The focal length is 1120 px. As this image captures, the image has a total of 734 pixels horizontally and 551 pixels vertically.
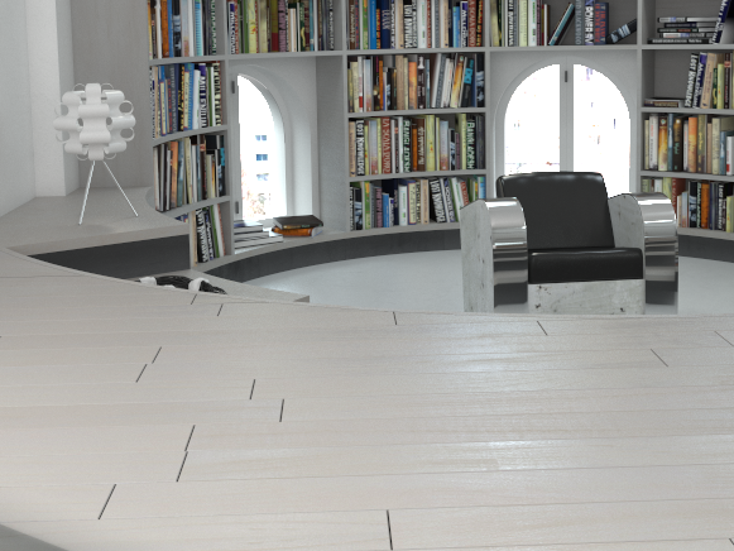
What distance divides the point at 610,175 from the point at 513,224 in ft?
92.5

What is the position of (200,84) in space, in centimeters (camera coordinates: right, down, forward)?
(-88, -101, 587)

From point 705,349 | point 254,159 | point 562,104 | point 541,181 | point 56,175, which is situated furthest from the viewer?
point 254,159

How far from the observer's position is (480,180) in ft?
23.3

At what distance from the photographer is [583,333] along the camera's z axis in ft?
8.65

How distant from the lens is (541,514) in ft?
5.54

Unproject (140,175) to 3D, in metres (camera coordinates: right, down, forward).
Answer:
(-1.06, -0.47, 5.24)

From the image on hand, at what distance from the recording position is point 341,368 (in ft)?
7.91

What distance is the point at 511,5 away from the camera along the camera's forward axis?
271 inches

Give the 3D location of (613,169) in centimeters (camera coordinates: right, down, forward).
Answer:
(710, -303, 3205)

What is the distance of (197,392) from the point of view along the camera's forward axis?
7.46ft

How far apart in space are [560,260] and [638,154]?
2292mm

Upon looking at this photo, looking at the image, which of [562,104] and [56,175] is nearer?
[56,175]

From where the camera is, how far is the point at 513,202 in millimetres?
4831

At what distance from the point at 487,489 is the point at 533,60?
578 cm

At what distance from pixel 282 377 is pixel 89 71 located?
3.21m

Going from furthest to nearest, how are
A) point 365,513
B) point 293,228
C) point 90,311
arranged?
point 293,228
point 90,311
point 365,513

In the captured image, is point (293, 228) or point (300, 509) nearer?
point (300, 509)

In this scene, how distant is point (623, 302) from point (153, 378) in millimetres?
2930

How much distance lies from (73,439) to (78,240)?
6.70ft

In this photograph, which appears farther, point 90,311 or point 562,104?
point 562,104

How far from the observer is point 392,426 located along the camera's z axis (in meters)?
2.06

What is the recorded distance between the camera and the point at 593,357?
245 cm
